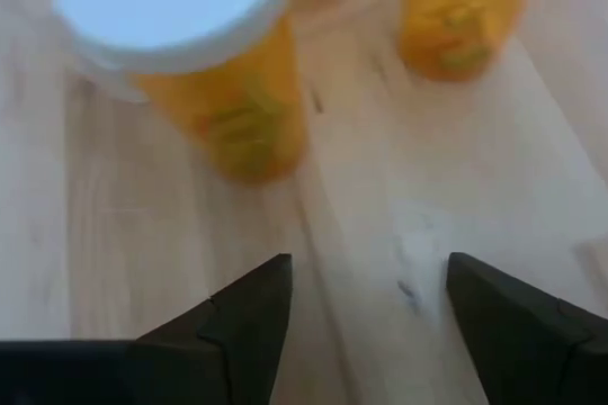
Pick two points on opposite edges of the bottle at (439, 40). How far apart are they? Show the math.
Physical span ~ 3.5 cm
Edges: (400, 40), (504, 40)
Apparent span = 504 - 400 = 104 px
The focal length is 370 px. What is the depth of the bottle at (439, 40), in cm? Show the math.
Depth = focal length * physical span / apparent span = 370 * 3.5 / 104 = 12.5 cm
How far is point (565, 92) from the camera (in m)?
0.125
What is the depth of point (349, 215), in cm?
11.6
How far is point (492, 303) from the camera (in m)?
0.080
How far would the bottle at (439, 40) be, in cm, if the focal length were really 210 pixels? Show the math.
Depth = focal length * physical span / apparent span = 210 * 3.5 / 104 = 7.1 cm
